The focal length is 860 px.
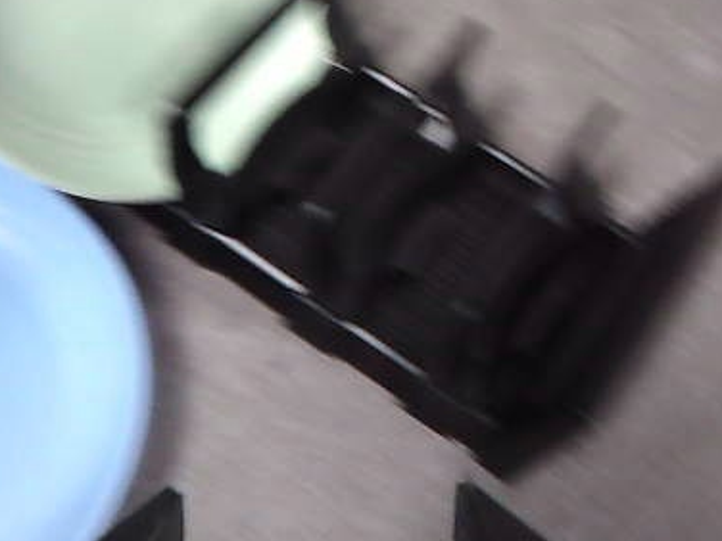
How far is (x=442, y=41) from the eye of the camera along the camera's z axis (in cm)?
41.4

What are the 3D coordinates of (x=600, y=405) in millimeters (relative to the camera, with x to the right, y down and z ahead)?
(72, 41, 263)

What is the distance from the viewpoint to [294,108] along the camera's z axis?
0.340m

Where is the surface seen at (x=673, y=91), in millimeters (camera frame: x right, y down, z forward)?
(147, -85, 424)

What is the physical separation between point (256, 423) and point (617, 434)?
0.141 meters

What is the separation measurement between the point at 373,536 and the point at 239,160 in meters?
0.151

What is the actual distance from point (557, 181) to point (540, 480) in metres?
0.116

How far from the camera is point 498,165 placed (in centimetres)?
36.8

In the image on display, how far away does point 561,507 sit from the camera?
32.7 cm

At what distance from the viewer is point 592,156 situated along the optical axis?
0.399m

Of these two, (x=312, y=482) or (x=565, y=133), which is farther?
(x=565, y=133)

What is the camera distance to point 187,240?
33.4cm

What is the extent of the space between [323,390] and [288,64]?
0.134 metres

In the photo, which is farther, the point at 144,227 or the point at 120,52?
the point at 144,227

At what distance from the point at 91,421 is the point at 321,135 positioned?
0.150 metres

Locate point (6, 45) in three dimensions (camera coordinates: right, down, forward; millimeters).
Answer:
(-118, -75, 288)

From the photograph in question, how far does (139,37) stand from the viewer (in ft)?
1.080

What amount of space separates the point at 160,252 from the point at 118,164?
1.76 inches

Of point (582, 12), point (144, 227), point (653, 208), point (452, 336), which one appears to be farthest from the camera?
point (582, 12)

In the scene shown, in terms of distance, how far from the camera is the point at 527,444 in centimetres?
29.1

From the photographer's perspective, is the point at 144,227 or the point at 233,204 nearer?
the point at 233,204

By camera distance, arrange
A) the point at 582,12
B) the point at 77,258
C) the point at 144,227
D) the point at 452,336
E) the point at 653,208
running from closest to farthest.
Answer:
the point at 452,336, the point at 77,258, the point at 144,227, the point at 653,208, the point at 582,12

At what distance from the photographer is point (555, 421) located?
0.878 ft
